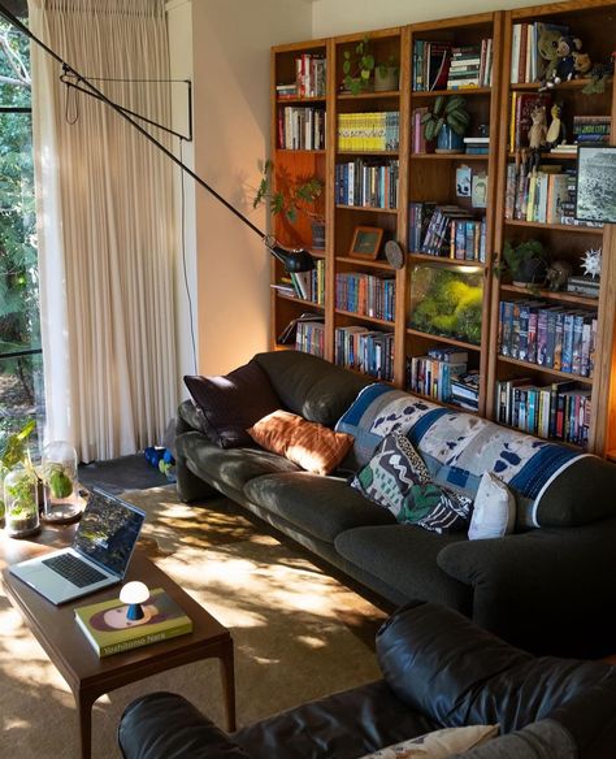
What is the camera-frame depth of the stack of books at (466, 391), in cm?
505.9
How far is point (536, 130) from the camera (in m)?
4.410
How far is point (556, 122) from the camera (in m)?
4.383
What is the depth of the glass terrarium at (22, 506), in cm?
398.4
